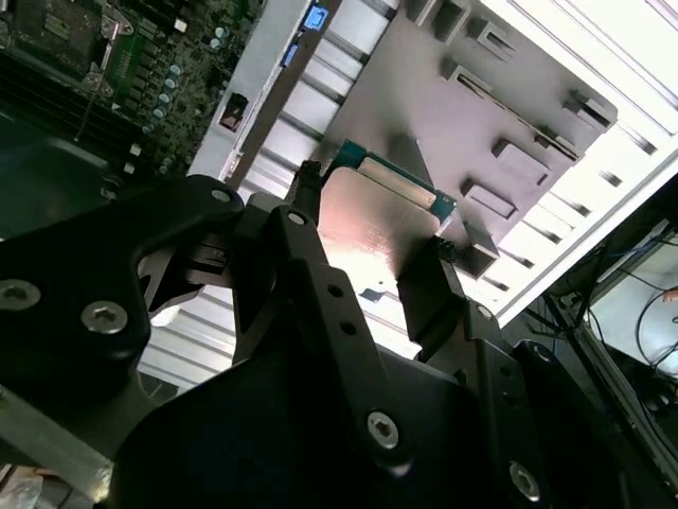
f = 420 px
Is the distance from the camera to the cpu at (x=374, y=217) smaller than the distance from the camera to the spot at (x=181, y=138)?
Yes.
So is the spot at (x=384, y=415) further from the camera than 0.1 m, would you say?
No.
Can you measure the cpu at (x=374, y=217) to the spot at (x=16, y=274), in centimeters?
10.1
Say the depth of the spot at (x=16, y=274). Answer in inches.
2.5
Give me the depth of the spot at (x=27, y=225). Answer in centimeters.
28.2
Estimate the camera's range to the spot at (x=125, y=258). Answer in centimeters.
7.5
